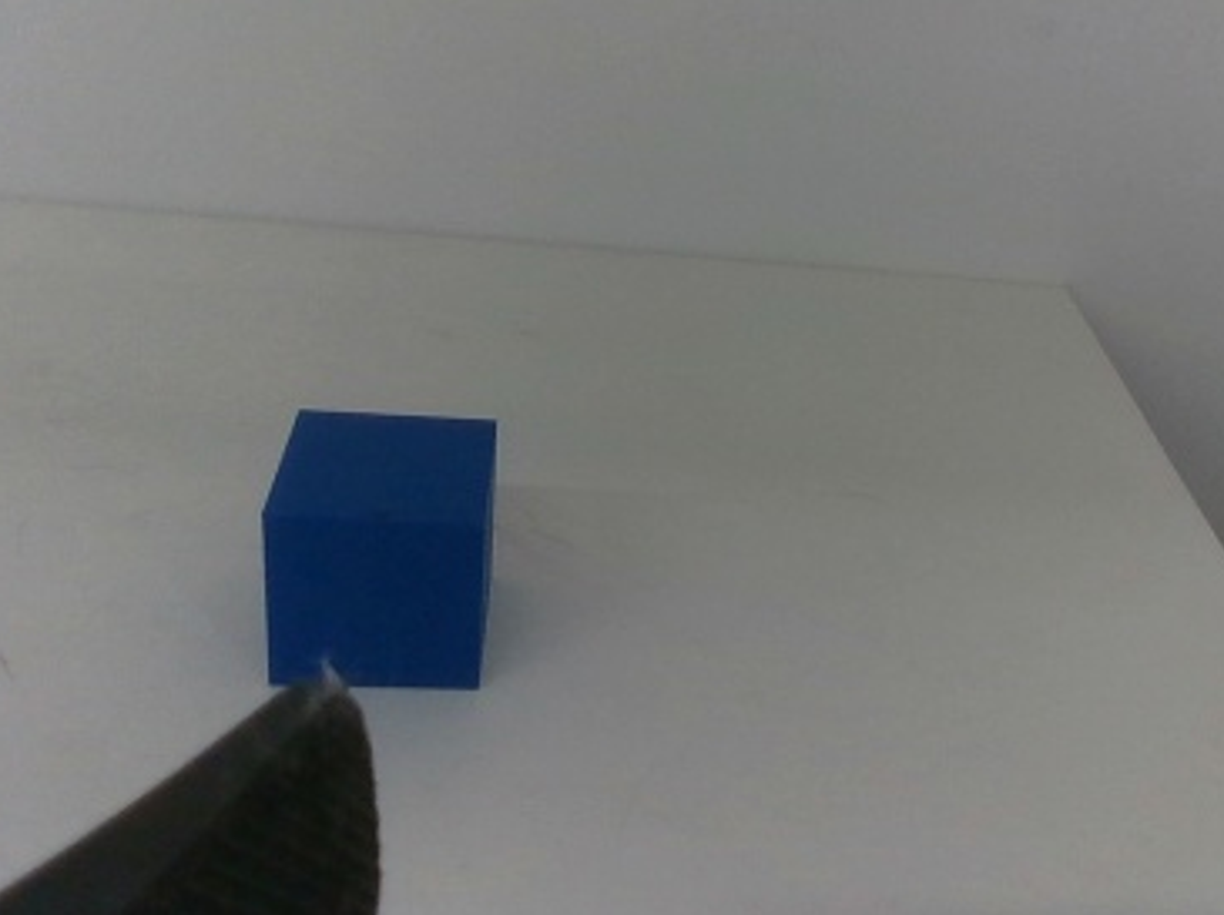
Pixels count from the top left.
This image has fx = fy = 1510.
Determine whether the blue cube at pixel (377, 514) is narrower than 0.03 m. Nope.
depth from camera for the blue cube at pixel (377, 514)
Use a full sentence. In camera coordinates, the blue cube at pixel (377, 514) has a depth of 36.2 cm.
